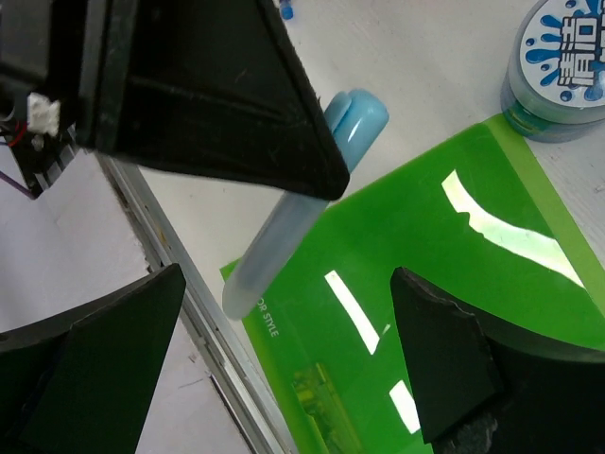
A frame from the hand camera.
- camera range to the flat bright green plastic folder seen at (430, 242) (centimetres): 26
- measured depth of point (404, 328) (centimetres): 13
- estimated depth of the round tub lid seen at (562, 47) (centimetres): 17
- lens-to-point (409, 148) distance (centimetres): 27
- estimated 3D distance, the flat bright green plastic folder seen at (430, 242) to point (404, 328) (centimetres): 14
- point (5, 348) observed depth (centimetres): 7
